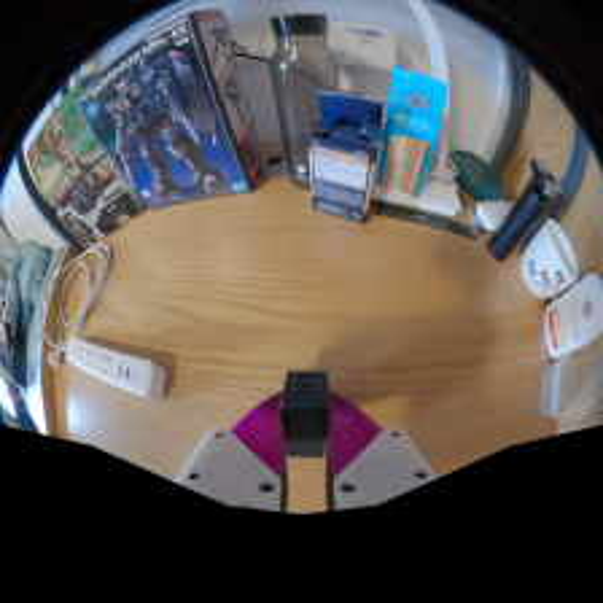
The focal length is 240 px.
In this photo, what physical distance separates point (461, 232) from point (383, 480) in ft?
1.000

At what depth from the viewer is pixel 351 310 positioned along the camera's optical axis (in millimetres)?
228

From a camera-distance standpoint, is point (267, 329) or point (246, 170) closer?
point (267, 329)

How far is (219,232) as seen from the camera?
283 millimetres

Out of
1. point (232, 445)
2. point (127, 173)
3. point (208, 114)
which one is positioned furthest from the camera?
point (127, 173)

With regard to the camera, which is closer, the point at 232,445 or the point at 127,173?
the point at 232,445

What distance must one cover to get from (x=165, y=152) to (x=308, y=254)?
0.754 ft

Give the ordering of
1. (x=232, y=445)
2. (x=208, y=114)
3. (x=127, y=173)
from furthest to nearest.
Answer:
(x=127, y=173) > (x=208, y=114) > (x=232, y=445)

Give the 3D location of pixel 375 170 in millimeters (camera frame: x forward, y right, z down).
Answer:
(199, 72, -128)

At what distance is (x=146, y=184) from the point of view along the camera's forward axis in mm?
261

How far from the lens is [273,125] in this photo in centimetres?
32.1

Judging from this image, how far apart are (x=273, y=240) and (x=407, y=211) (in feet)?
0.575

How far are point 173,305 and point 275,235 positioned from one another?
0.487 ft

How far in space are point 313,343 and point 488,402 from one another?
0.210 meters

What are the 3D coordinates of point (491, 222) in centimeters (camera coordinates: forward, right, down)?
(23.2, 26.4, -11.0)

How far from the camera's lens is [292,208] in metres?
0.286

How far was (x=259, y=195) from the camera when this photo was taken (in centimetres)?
30.3

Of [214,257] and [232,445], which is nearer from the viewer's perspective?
[232,445]

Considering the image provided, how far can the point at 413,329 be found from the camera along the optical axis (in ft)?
0.704

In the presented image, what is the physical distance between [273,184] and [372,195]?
0.468ft

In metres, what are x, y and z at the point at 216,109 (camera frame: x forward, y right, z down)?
(0.168, -0.089, -0.199)

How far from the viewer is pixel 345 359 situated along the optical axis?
211 millimetres

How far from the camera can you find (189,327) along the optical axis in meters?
0.237
